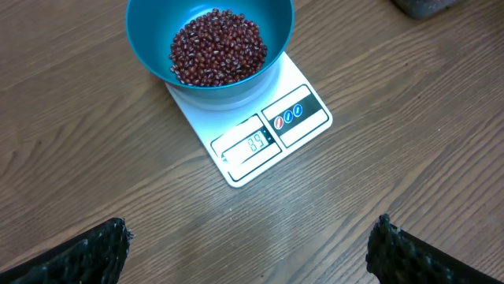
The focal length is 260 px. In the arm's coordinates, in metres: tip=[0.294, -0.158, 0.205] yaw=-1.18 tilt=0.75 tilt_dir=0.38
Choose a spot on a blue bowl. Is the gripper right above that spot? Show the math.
Blue bowl: pixel (156, 16)
Going straight down, the gripper lands at: (249, 223)
Error right in the image ≈ -0.110 m
Error up in the image ≈ 0.222 m
Image right, in the arm's axes = (cos(yaw), sin(yaw)) = (cos(-1.18), sin(-1.18)) = (0.381, -0.925)
Image up, in the arm's axes = (-sin(yaw), cos(yaw)) = (0.925, 0.381)
Move = error right * image right + error up * image up = -0.110 * (0.381, -0.925) + 0.222 * (0.925, 0.381) = (0.163, 0.186) m
Goal = tip + move = (0.294, -0.158) + (0.163, 0.186) = (0.457, 0.028) m
Length of the move = sqrt(0.163^2 + 0.186^2) = 0.247 m
Lined up (within 0.02 m)? 0.247 >= 0.02, so no
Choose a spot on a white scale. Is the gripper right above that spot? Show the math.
White scale: pixel (253, 128)
Going straight down, the gripper lands at: (249, 223)
Error right in the image ≈ 0.003 m
Error up in the image ≈ 0.109 m
Image right, in the arm's axes = (cos(yaw), sin(yaw)) = (cos(-1.18), sin(-1.18)) = (0.381, -0.925)
Image up, in the arm's axes = (-sin(yaw), cos(yaw)) = (0.925, 0.381)
Move = error right * image right + error up * image up = 0.003 * (0.381, -0.925) + 0.109 * (0.925, 0.381) = (0.102, 0.039) m
Goal = tip + move = (0.294, -0.158) + (0.102, 0.039) = (0.396, -0.119) m
Length of the move = sqrt(0.102^2 + 0.039^2) = 0.109 m
Lined up (within 0.02 m)? 0.109 >= 0.02, so no
